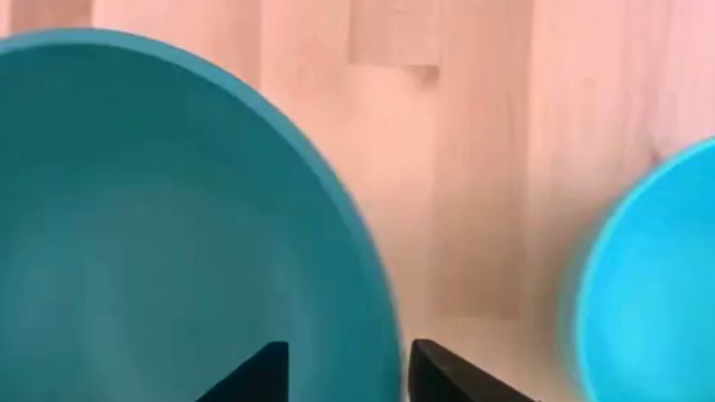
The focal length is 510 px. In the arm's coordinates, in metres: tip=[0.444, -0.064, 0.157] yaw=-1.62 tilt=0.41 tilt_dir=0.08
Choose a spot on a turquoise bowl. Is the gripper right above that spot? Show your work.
Turquoise bowl: pixel (700, 305)
Spot straight below the gripper: (340, 329)
Gap right in the image ≈ 0.182 m
Gap up in the image ≈ 0.012 m
Image right, in the arm's axes = (cos(yaw), sin(yaw)) = (cos(-1.62), sin(-1.62)) = (-0.049, -0.999)
Image up, in the arm's axes = (-sin(yaw), cos(yaw)) = (0.999, -0.049)
Move = gap right × image right + gap up × image up = 0.182 × (-0.049, -0.999) + 0.012 × (0.999, -0.049) = (0.003, -0.182) m
Goal = tip + move = (0.444, -0.064) + (0.003, -0.182) = (0.447, -0.246) m
Distance to move = √(0.003² + (-0.182)²) = 0.182 m
Lined up (within 0.02 m)? 0.182 ≥ 0.02, so no
